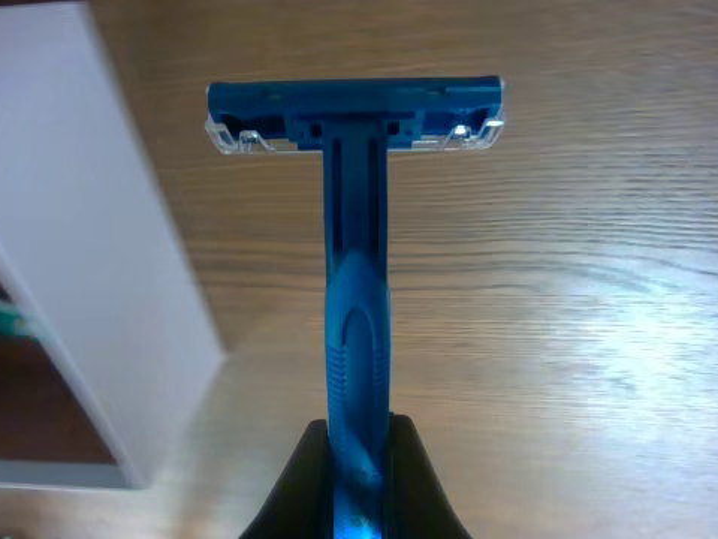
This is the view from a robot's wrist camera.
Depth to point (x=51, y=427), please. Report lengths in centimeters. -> 25.6 cm.
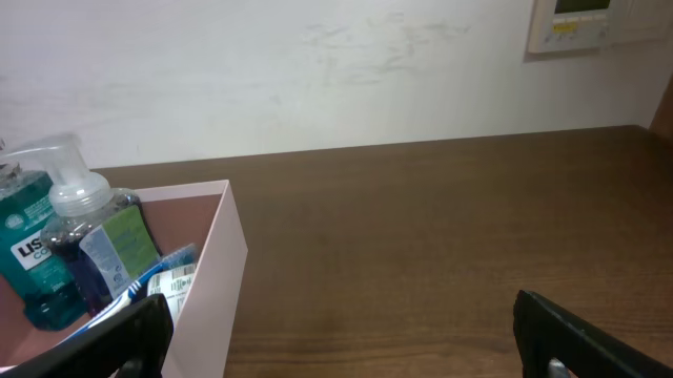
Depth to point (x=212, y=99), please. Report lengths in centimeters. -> 58.4 cm.
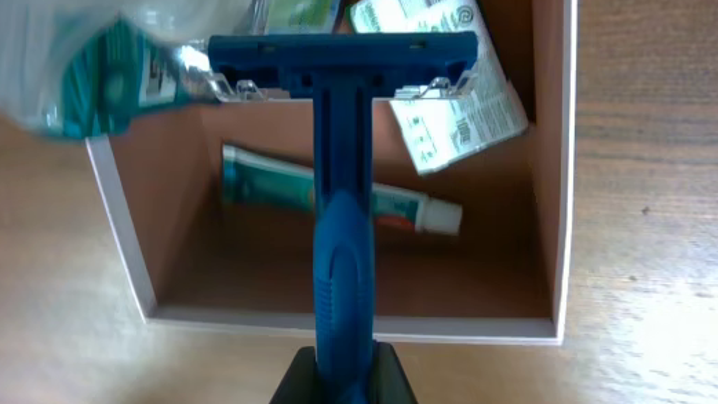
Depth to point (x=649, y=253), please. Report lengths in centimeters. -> 24.4 cm.
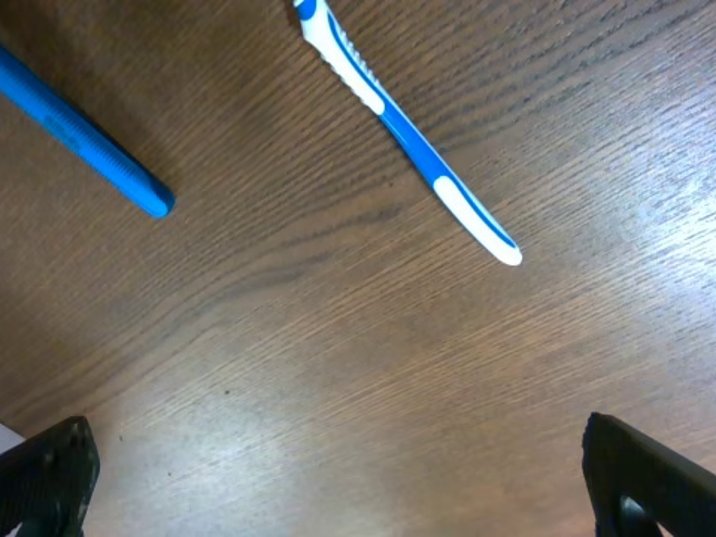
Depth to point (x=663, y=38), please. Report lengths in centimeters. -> 15.8 cm.
